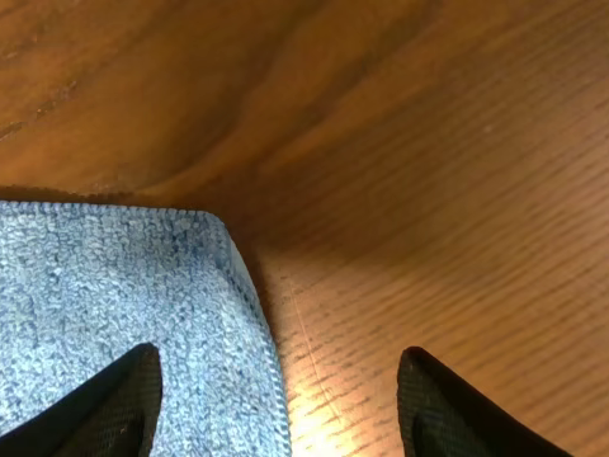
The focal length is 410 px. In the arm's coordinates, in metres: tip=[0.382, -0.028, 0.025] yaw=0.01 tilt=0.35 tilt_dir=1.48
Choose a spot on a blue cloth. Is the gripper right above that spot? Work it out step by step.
Blue cloth: at (24, 287)
Going straight down, the gripper lands at: (272, 329)
Error right in the picture ≈ -0.076 m
Error up in the picture ≈ 0.014 m
Picture right, in the arm's axes = (cos(yaw), sin(yaw)) = (cos(0.01), sin(0.01)) = (1.000, 0.010)
Picture up, in the arm's axes = (-sin(yaw), cos(yaw)) = (-0.010, 1.000)
Move = error right × picture right + error up × picture up = -0.076 × (1.000, 0.010) + 0.014 × (-0.010, 1.000) = (-0.076, 0.013) m
New position = tip + move = (0.382, -0.028) + (-0.076, 0.013) = (0.306, -0.015) m
Distance to move = √((-0.076)² + 0.013²) = 0.077 m
Lined up (within 0.02 m)? 0.077 ≥ 0.02, so no
